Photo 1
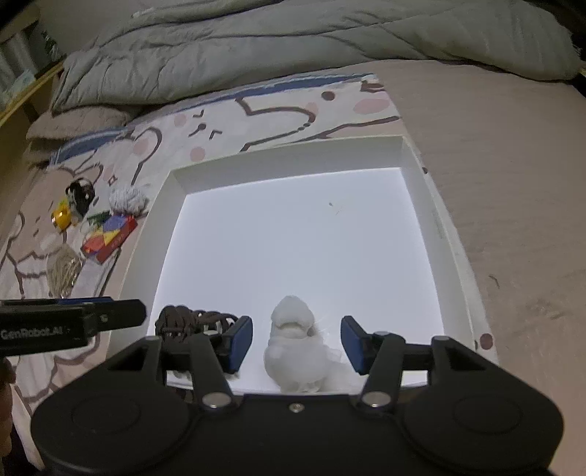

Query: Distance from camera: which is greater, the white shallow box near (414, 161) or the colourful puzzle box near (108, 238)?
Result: The colourful puzzle box
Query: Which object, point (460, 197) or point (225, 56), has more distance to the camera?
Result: Point (225, 56)
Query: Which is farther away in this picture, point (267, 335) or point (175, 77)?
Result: Point (175, 77)
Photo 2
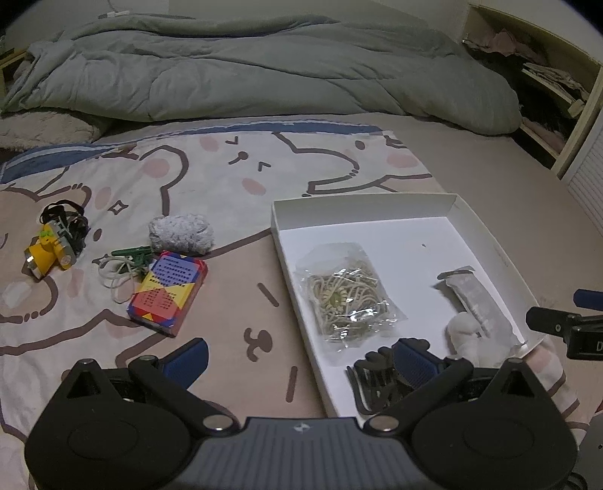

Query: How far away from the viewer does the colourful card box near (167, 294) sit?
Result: Approximately 26.8cm
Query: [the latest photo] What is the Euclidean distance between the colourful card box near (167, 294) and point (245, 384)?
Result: Approximately 12.1cm
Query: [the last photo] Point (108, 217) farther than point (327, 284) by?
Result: Approximately 5.3cm
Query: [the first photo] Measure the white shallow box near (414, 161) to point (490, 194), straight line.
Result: Approximately 13.8cm
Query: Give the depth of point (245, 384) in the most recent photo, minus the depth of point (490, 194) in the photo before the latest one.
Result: -5.6cm
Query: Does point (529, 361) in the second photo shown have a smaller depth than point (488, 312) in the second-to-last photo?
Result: No
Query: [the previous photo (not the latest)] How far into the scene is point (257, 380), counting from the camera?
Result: Approximately 22.0cm
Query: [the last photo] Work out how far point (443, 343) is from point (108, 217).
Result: Approximately 48.3cm
